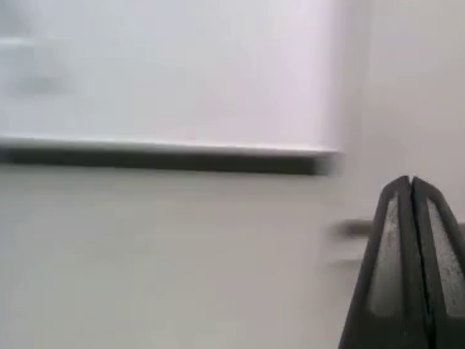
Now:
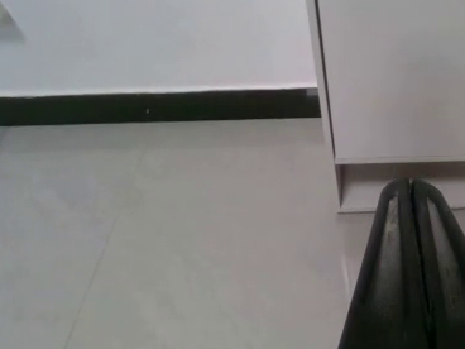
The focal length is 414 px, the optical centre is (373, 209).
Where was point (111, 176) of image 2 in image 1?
[136, 217]
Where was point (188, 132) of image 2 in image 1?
[207, 181]
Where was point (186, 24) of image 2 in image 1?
[222, 94]
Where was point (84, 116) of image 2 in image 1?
[111, 161]
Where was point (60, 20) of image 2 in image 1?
[112, 83]
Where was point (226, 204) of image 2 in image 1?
[242, 248]
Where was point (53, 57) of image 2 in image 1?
[97, 111]
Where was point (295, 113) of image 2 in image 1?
[302, 171]
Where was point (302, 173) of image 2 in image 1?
[308, 224]
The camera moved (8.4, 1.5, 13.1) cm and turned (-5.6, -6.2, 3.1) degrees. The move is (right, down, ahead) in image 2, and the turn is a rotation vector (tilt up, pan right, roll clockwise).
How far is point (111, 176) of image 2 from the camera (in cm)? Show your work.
In image 1: (136, 217)
Lens distortion: small
Corrected for the turn = (136, 217) rotated by (5.6, 6.2, -3.1) degrees = (192, 188)
Disparity in x = 192 - 111 = 81 px
Pixels from centre = 192 - 373 = -181 px
Depth = (focal length * move right - pixels from centre * move ahead) / disparity = (414 * 8.4 - (-181) * 13.1) / 81 = (3477.6 - (-2371.1)) / 81 = 5848.7 / 81 = 72.2 cm
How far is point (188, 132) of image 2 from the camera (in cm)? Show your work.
In image 1: (207, 181)
Lens distortion: small
Corrected for the turn = (207, 181) rotated by (5.6, 6.2, -3.1) degrees = (253, 149)
Disparity in x = 253 - 188 = 65 px
Pixels from centre = 253 - 373 = -120 px
Depth = (focal length * move right - pixels from centre * move ahead) / disparity = (414 * 8.4 - (-120) * 13.1) / 65 = (3477.6 - (-1572)) / 65 = 5049.6 / 65 = 77.7 cm
